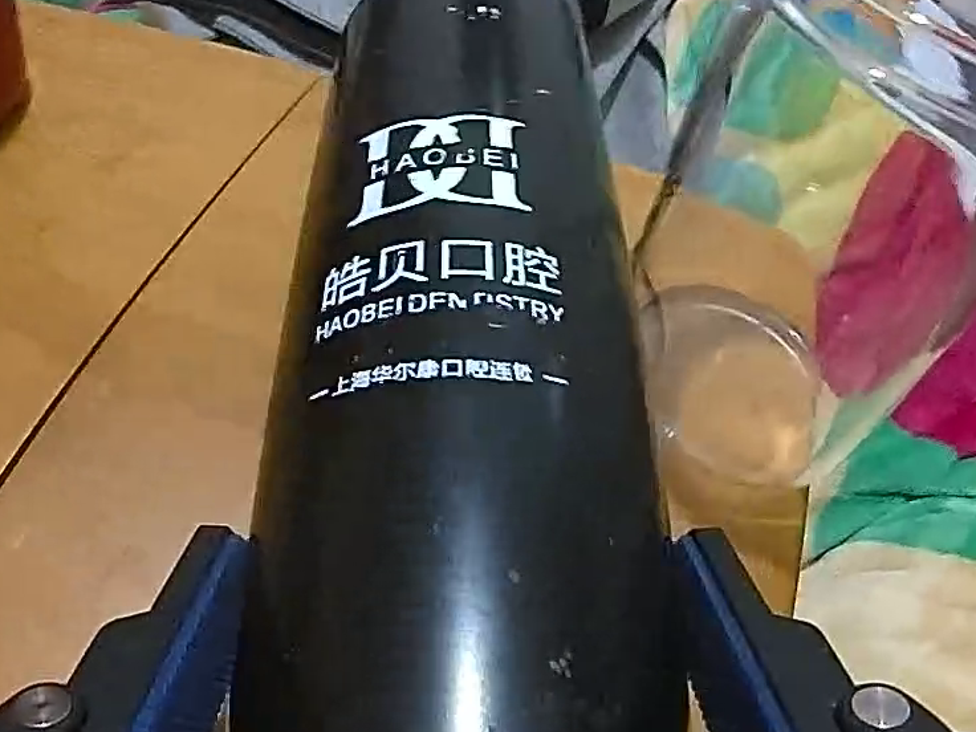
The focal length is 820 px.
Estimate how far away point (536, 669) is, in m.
0.082
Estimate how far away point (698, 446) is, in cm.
16.3
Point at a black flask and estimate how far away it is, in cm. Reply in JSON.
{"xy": [458, 675], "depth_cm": 8.1}
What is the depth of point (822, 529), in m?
0.318
